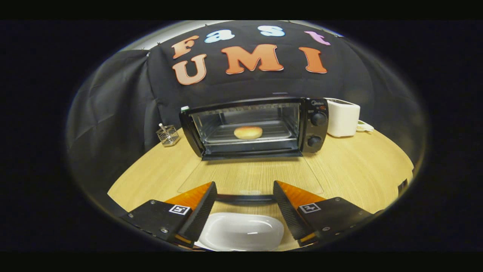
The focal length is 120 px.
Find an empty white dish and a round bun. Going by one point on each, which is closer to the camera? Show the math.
Empty white dish: pixel (241, 231), depth ≈ 15.4 cm
Round bun: pixel (248, 132), depth ≈ 30.2 cm
Comparison: 15.4 < 30.2
Closer: empty white dish
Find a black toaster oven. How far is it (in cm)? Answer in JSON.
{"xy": [316, 126], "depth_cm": 25.0}
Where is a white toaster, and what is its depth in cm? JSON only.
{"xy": [342, 117], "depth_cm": 33.3}
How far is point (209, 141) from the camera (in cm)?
32.2
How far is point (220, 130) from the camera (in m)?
0.40
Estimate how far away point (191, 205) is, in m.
0.09
